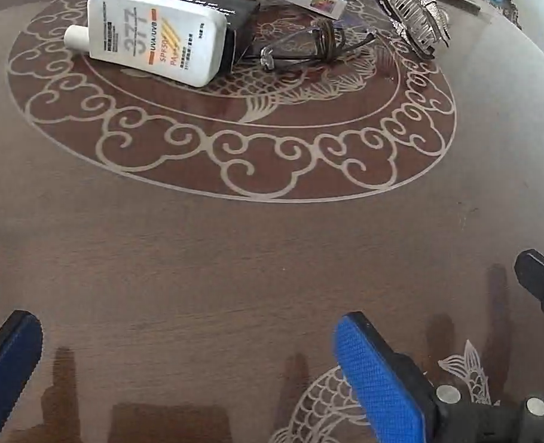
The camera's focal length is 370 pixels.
Tell me whether the white sunscreen bottle @ (160, 36) is closer to the camera than the glossy brown table @ (193, 252).
Answer:
no
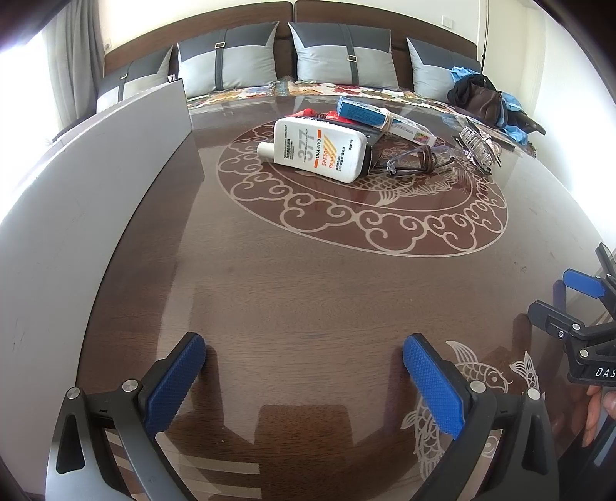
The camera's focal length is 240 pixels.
Tell me whether the surface at (175, 405) is closer to the camera than the white sunscreen bottle @ (321, 153).
Answer:
yes
